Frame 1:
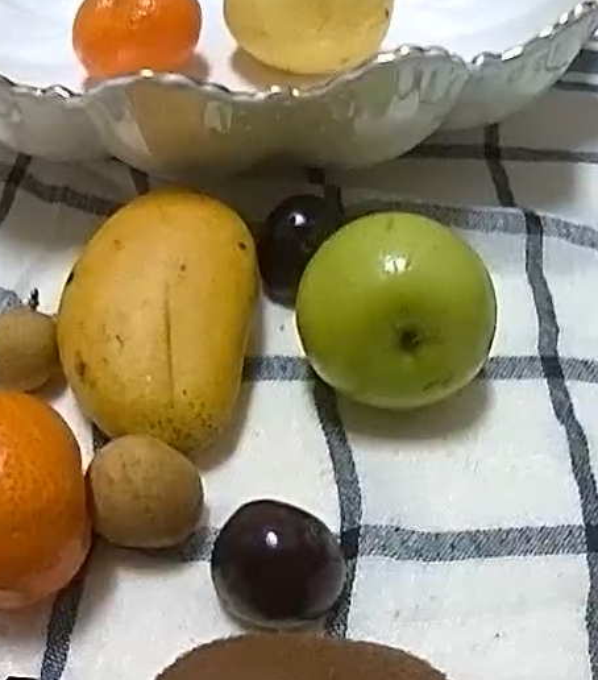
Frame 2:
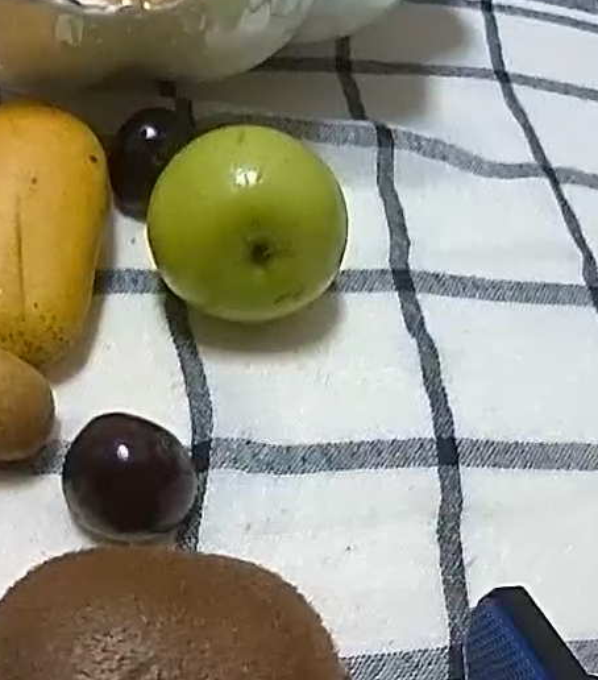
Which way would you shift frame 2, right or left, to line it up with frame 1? right
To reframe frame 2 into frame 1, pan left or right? left
